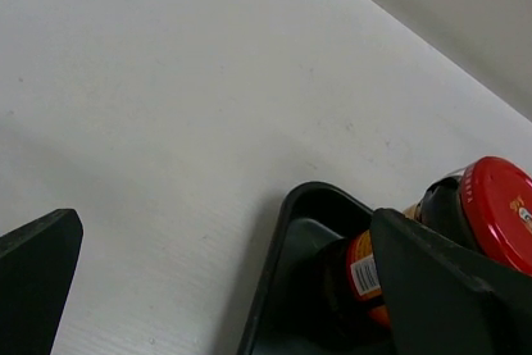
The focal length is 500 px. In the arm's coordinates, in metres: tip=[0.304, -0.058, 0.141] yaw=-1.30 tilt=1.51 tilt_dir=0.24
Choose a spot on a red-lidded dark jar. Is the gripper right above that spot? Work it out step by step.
Red-lidded dark jar: at (492, 209)
Going straight down, the gripper lands at: (91, 332)
Offset right in the image: about 0.128 m
Offset up in the image: about 0.037 m
Image right, in the arm's axes = (cos(yaw), sin(yaw)) = (cos(-1.30), sin(-1.30)) = (0.267, -0.964)
Image up, in the arm's axes = (-sin(yaw), cos(yaw)) = (0.964, 0.267)
Move = offset right * image right + offset up * image up = 0.128 * (0.267, -0.964) + 0.037 * (0.964, 0.267) = (0.070, -0.114) m
Target = tip + move = (0.304, -0.058) + (0.070, -0.114) = (0.374, -0.172) m
Length of the move = sqrt(0.070^2 + (-0.114)^2) = 0.134 m
Lined up (within 0.02 m)? 0.134 >= 0.02, so no
